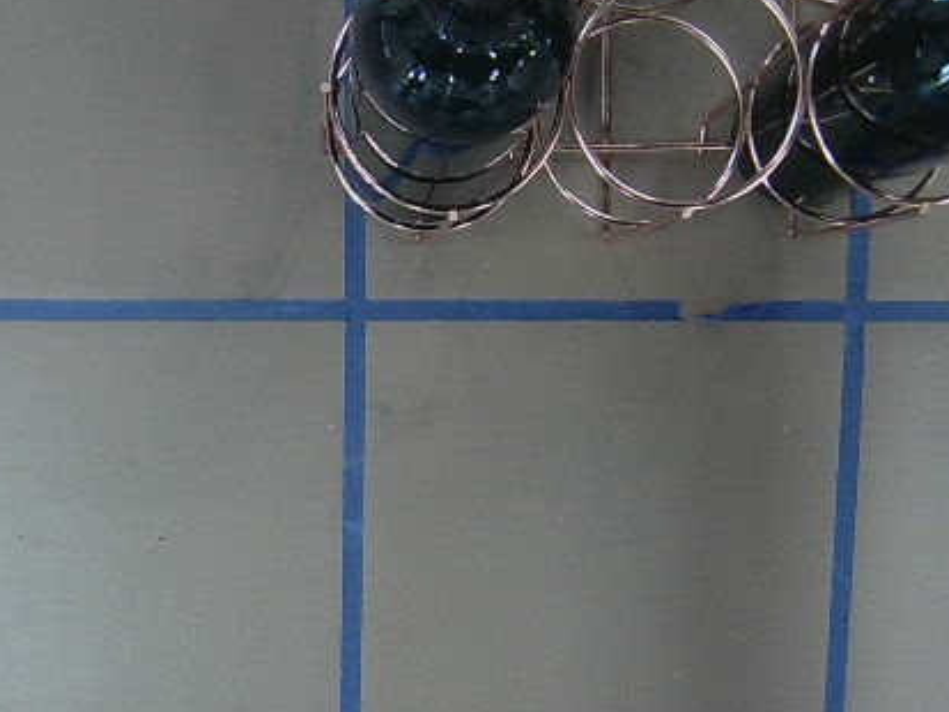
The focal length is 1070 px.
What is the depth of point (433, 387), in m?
0.51
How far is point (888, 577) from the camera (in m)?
0.52
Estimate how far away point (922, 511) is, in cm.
52.0
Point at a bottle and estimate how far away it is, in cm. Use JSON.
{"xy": [465, 12], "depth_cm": 31.1}
